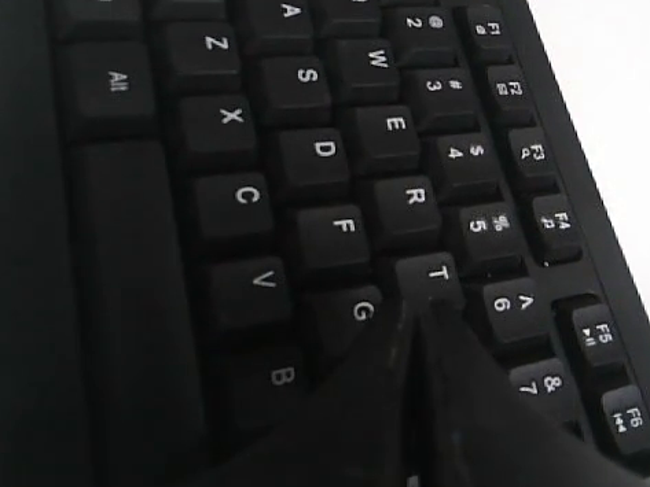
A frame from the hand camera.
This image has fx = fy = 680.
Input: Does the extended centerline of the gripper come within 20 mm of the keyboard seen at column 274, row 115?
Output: no
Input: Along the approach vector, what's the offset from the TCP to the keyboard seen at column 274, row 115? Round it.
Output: about 2 in
